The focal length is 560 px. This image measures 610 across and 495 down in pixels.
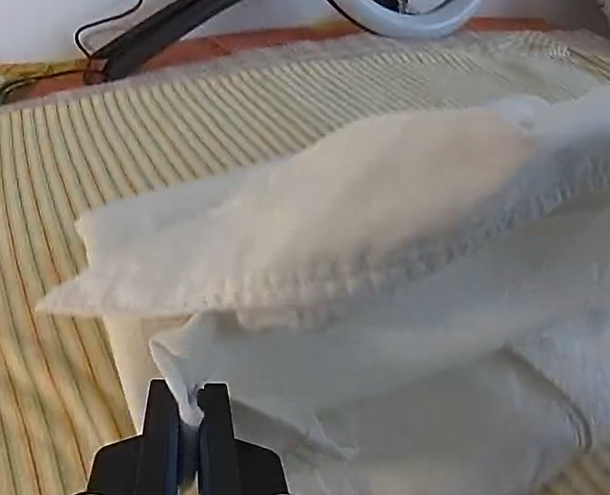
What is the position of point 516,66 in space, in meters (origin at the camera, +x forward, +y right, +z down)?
(0.535, 0.227, -0.185)

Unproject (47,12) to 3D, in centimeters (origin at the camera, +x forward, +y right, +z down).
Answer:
(45.5, -23.3, -22.8)

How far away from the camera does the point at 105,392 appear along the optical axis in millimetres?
225

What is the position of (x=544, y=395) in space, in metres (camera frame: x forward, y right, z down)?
(0.220, 0.106, 0.061)

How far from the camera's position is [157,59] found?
50.5cm

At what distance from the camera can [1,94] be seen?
1.426ft

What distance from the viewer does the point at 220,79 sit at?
0.458 metres

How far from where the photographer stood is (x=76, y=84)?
470mm

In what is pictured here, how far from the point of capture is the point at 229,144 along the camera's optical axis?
384 mm

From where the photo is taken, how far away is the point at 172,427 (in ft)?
0.315

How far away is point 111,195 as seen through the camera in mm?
323

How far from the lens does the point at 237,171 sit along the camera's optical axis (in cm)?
35.4
